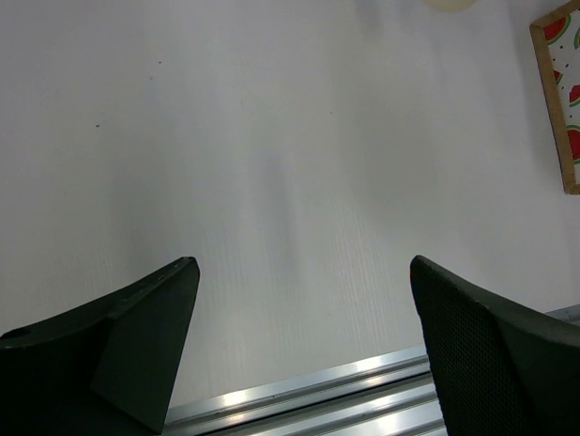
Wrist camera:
camera depth of the spot at x=439, y=420 ... 0.383 m
camera range to the spot at x=421, y=34 ... 0.413 m
the spot at x=69, y=40 to the spot at x=346, y=409 dist ... 0.433 m
the spot at x=69, y=40 depth from viewpoint ... 0.330 m
the spot at x=541, y=249 camera range ... 0.429 m
camera range to the spot at x=165, y=255 ... 0.334 m
camera-to-spot at x=346, y=409 distance ... 0.362 m
the spot at x=29, y=39 depth ... 0.323 m
